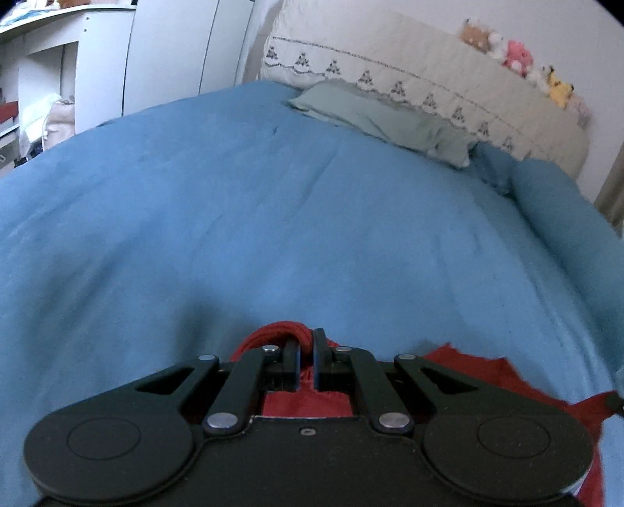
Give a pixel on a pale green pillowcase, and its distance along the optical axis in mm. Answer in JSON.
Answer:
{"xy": [374, 117], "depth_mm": 874}

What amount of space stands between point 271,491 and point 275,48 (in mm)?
1476

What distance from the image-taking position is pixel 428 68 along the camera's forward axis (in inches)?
40.02

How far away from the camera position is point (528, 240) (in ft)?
1.982

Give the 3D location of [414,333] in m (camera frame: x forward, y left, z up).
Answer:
(0.267, -0.105, -0.070)

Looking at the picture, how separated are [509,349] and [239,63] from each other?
5.068ft

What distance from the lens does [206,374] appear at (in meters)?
0.080

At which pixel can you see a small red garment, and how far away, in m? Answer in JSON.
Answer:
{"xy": [476, 369], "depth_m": 0.244}

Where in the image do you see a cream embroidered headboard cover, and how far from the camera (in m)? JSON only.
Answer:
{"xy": [428, 74], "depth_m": 1.031}

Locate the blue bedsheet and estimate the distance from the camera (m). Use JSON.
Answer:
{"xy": [272, 218], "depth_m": 0.345}

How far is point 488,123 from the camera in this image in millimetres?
1080

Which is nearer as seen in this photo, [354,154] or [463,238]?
[463,238]

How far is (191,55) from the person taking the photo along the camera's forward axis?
817 millimetres

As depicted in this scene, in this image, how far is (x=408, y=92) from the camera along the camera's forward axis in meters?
1.093

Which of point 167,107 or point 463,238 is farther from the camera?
point 167,107

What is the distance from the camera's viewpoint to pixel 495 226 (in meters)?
0.575

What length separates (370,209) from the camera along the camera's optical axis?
435mm

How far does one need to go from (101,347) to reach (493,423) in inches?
9.08

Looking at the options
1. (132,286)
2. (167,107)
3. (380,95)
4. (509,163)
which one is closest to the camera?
(132,286)

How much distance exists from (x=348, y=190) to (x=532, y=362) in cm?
38.5

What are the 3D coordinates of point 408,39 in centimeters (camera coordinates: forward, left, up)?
(96.0, -45.3, 101.3)
